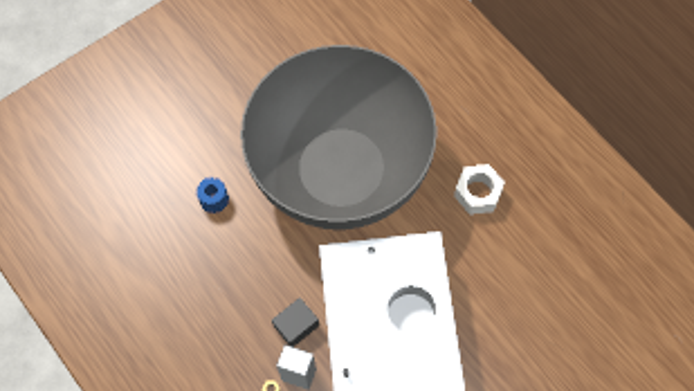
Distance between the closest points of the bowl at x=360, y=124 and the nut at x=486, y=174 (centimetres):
3.8
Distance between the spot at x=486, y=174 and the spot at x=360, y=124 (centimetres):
12.7
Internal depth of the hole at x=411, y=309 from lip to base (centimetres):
2.5
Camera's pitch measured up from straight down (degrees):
22
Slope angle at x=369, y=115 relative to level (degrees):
44
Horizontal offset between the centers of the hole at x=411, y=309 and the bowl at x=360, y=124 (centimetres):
16.1
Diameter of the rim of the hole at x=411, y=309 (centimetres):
3.9
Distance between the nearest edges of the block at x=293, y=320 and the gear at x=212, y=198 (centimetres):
11.3
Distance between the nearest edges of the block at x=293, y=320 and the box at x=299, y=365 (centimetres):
1.0
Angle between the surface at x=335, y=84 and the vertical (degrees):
31
